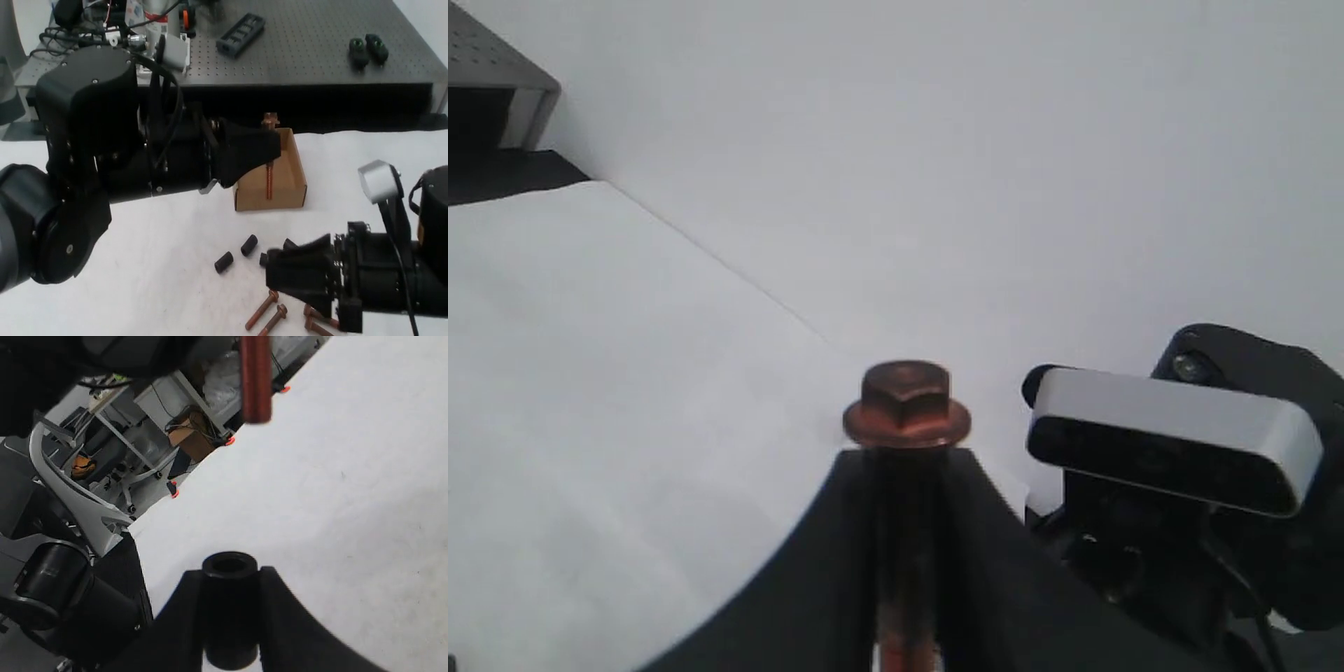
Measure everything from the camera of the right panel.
[request] what is distance of the point at [1051, 141] to the camera
Give it in centimetres.
[reply] Somewhere near 61.9 cm.
[request] Tell me the distance between the camera and the point at [653, 344]. Give it in centimetres.
[reply] Depth: 58.0 cm.
[request] Check if the copper bolt at pixel [909, 409] is closer to camera than the point at [1078, 521].
[reply] Yes
[request] the point at [966, 458] further than 7 cm from cam
[reply] Yes
[request] what is distance of the point at [679, 126] to the camera
Give it in centimetres.
[reply] The camera is 72.1 cm from the point at [679, 126].
[request] How far off is the point at [810, 639] from whoever took this picture? Give it in centimetres.
[reply] It's 6.5 cm away.
[request] What's the range from the camera to the point at [933, 340]? Give it in centimetres.
[reply] I'd say 69.9 cm.
